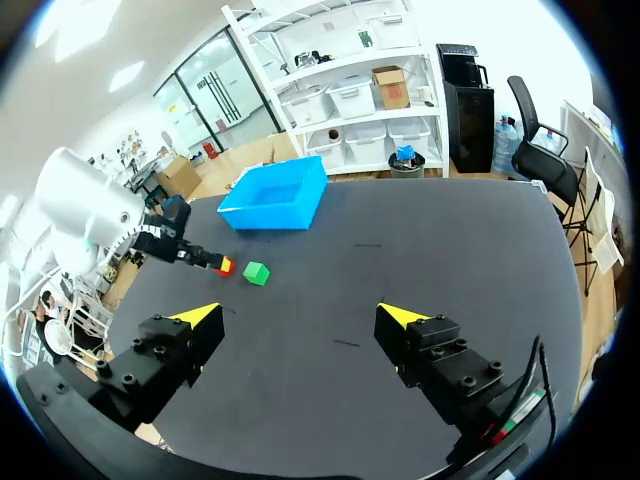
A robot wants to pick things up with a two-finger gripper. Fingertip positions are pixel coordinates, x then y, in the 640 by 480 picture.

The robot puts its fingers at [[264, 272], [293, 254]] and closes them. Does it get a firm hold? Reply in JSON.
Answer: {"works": false, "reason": "finger_hits_object"}

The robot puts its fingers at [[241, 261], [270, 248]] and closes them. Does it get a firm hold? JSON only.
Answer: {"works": false, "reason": "misses"}

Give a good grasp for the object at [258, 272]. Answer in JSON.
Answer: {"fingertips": [[246, 285], [273, 267]]}

